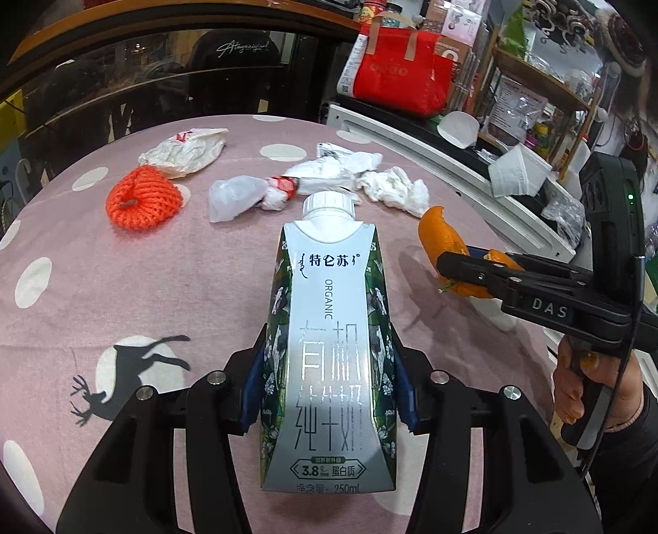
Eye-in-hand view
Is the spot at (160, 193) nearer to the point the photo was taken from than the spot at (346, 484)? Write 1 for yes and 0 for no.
0
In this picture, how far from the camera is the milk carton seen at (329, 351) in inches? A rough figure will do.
3 inches.
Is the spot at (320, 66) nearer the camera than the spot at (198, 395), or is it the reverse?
The spot at (198, 395).
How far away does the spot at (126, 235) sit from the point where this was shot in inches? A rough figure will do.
8 inches.
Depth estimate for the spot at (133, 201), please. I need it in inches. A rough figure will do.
8 inches.
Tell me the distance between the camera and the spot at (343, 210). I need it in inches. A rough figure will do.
5 inches.
